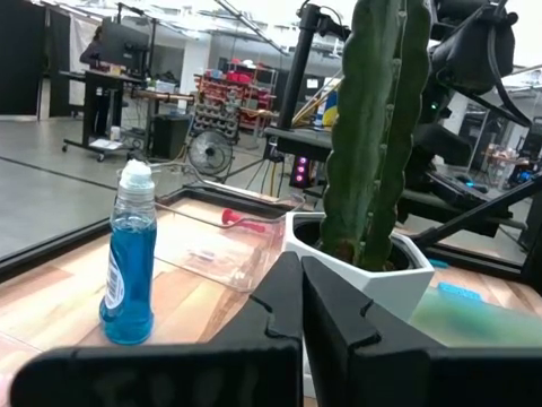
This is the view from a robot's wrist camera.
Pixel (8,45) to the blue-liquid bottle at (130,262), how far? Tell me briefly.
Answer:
Roughly 4210 millimetres.
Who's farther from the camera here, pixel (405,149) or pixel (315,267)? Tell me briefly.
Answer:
Pixel (405,149) sits farther back.
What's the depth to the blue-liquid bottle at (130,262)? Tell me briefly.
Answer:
Depth: 310 millimetres.
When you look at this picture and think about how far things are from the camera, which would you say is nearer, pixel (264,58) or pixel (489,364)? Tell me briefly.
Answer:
Pixel (489,364) is nearer.
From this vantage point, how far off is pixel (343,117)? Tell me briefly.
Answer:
The camera is 284 millimetres from pixel (343,117).
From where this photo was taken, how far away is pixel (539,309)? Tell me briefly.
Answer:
About 556 millimetres from the camera.
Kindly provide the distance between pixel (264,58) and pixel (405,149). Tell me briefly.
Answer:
approx 4002 millimetres
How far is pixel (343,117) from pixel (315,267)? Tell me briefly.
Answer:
Somewhere around 211 millimetres.
